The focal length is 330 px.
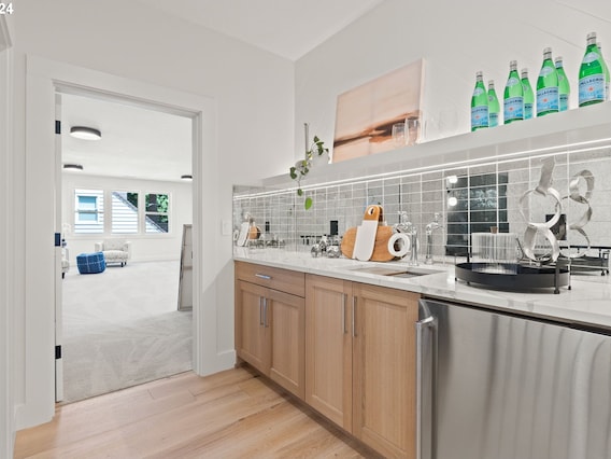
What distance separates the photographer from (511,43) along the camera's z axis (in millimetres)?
1730

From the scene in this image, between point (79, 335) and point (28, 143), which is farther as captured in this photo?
point (79, 335)

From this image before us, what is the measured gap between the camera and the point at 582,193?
4.73ft

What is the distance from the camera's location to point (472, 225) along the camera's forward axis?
1853 mm

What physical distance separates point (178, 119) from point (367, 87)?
3068 millimetres

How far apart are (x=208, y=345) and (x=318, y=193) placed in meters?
1.53

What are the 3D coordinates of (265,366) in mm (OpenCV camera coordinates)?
(-284, 969, 2331)

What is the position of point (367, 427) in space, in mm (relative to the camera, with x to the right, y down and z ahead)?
(300, 958, 1597)

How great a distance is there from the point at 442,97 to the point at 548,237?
3.91 feet

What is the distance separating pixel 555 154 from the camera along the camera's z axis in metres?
1.54

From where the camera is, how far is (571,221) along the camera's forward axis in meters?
1.47

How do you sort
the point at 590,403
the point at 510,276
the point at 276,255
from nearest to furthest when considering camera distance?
the point at 590,403, the point at 510,276, the point at 276,255

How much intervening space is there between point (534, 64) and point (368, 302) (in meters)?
1.45

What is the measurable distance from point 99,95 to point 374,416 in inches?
101

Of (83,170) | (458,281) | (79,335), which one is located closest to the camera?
(458,281)

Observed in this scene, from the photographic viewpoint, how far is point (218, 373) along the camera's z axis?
2.61 m

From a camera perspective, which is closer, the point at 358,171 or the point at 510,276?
the point at 510,276

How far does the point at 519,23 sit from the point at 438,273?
136 centimetres

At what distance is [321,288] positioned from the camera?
1866 millimetres

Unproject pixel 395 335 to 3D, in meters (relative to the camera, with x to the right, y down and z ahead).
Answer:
(0.40, 0.47, 1.47)

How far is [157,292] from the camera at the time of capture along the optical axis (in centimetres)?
549

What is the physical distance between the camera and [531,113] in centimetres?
149
